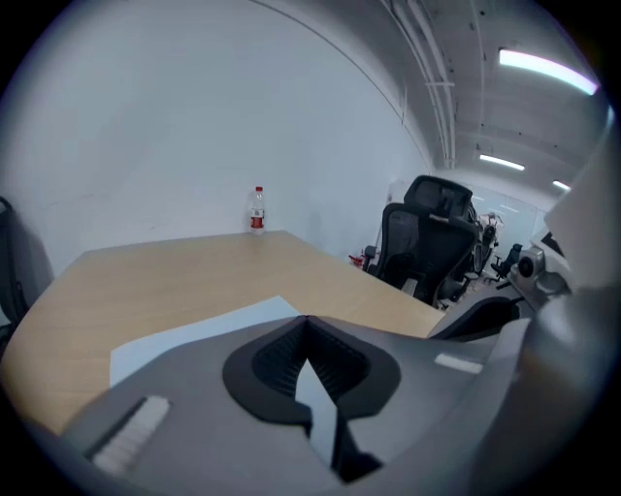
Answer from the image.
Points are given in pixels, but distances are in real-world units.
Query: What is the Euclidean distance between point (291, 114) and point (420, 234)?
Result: About 895 mm, straight-line.
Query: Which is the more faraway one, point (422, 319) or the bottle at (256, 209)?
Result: The bottle at (256, 209), by depth.
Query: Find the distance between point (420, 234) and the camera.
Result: It's about 624 mm away.
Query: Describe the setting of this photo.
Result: It looks like an indoor office or workshop space with plain pale walls.
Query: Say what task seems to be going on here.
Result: A gripper is held over a table near a pale, flat sheet, but the exact task isn't clear.
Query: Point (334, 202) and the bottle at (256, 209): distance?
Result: Best guess: 581 mm.
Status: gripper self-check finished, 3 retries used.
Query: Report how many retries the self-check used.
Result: 3 retries
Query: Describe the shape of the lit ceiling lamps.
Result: The ceiling lamps are long, narrow strips.
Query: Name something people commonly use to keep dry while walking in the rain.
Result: An umbrella
